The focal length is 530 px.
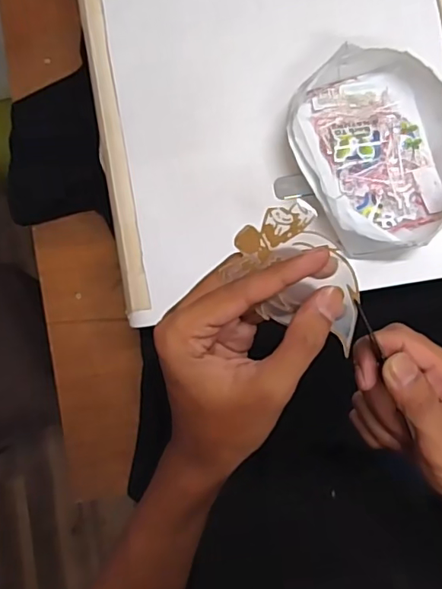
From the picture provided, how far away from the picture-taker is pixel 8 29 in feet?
2.58

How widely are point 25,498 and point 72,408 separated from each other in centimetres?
92.2

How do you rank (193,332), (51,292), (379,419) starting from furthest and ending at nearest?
(51,292), (379,419), (193,332)

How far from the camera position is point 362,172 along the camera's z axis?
55.0 centimetres

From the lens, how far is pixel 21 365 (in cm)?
107.5

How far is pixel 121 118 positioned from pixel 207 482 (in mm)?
429

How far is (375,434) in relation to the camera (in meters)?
0.34

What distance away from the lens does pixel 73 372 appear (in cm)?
75.0

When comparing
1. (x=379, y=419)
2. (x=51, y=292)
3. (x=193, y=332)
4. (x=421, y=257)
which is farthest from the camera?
(x=51, y=292)

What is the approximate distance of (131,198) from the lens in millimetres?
583

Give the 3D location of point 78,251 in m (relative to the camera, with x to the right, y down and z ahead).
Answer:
(-0.196, -0.058, 0.746)

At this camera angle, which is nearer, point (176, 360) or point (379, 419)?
point (176, 360)

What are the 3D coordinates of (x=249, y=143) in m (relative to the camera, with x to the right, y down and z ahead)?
(0.032, -0.161, 0.574)

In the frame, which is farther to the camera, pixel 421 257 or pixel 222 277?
pixel 421 257

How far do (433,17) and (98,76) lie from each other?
1.184ft

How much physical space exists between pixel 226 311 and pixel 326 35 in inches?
16.59

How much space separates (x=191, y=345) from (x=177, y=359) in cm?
1.0

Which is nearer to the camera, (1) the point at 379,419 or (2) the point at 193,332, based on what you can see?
(2) the point at 193,332

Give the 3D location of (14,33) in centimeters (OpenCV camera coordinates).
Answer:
(-29.3, -37.0, 78.2)

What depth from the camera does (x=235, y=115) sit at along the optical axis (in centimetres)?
57.9

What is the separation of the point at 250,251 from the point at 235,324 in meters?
0.05

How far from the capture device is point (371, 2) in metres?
0.56

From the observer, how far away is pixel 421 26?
559 millimetres
